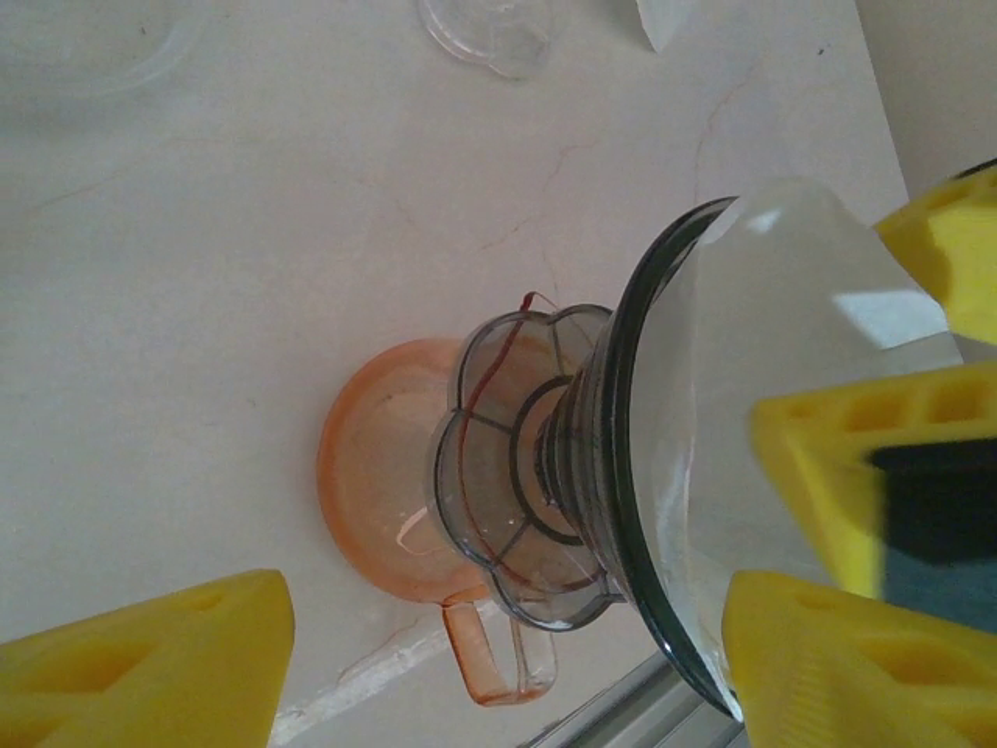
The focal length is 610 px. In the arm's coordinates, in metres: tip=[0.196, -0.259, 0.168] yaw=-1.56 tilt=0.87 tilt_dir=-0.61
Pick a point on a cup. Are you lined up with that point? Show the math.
Cup: pixel (374, 483)
Spot straight below the gripper: (266, 552)
Offset right in the picture ≈ 0.039 m
Offset up in the picture ≈ 0.025 m
Picture right, in the arm's axes = (cos(yaw), sin(yaw)) = (cos(-1.56), sin(-1.56)) = (0.011, -1.000)
Picture up, in the arm's axes = (-sin(yaw), cos(yaw)) = (1.000, 0.011)
Move = offset right * picture right + offset up * picture up = 0.039 * (0.011, -1.000) + 0.025 * (1.000, 0.011) = (0.025, -0.039) m
Target = tip + move = (0.196, -0.259) + (0.025, -0.039) = (0.221, -0.298) m
Length of the move = sqrt(0.025^2 + (-0.039)^2) = 0.046 m
Lined up (within 0.02 m)? 0.046 >= 0.02, so no
